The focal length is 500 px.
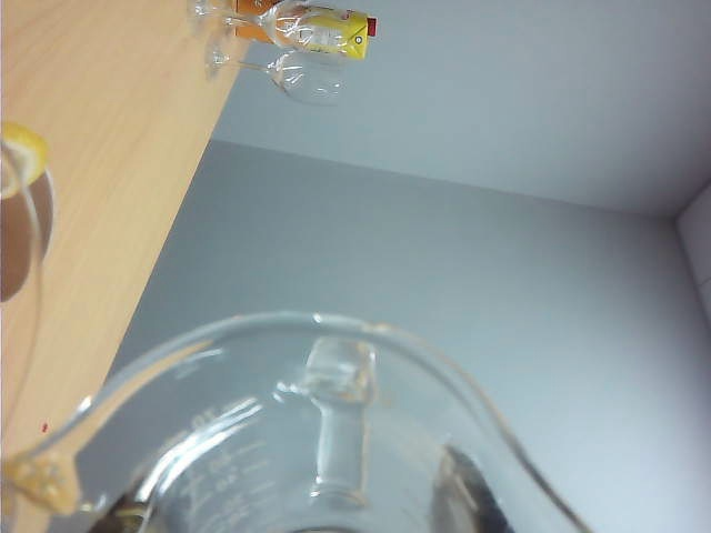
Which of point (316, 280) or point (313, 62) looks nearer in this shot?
point (313, 62)

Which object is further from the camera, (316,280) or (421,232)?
(421,232)

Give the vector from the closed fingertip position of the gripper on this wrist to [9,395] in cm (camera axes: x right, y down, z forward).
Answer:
(-27.9, 7.0, 31.7)

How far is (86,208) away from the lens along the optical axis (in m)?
0.49

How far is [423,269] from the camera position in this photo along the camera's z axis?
191.0 centimetres

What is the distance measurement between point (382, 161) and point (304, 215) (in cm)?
42.0

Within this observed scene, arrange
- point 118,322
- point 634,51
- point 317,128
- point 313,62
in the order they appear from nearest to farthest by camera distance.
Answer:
point 118,322 < point 313,62 < point 634,51 < point 317,128

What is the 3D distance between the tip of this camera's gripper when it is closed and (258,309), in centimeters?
171.4

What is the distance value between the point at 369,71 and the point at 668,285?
137.4 cm

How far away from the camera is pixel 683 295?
1.89m

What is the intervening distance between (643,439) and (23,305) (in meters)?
1.71

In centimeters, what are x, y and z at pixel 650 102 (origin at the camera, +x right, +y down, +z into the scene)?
(97.7, -54.9, 171.7)

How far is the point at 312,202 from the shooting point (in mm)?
2077

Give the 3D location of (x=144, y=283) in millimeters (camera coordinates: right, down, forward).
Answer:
(-284, 25, 664)

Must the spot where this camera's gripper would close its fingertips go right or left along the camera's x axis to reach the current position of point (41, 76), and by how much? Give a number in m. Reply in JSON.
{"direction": "left", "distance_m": 0.236}

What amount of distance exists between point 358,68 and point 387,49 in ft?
0.43

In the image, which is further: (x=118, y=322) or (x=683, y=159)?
(x=683, y=159)

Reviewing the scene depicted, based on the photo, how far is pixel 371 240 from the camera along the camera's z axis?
1.98 metres

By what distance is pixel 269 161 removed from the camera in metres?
2.21

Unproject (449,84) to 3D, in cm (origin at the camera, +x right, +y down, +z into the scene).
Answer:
(31.2, -64.1, 180.4)

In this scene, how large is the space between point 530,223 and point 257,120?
1.21 m

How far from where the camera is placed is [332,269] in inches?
74.23

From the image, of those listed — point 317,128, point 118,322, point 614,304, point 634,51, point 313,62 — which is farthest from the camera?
point 317,128

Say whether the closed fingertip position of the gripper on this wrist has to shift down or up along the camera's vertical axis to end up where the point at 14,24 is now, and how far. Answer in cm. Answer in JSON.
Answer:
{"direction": "up", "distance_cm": 20.3}

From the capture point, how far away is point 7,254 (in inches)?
10.38

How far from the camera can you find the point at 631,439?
5.150 ft

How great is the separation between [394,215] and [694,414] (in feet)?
4.05
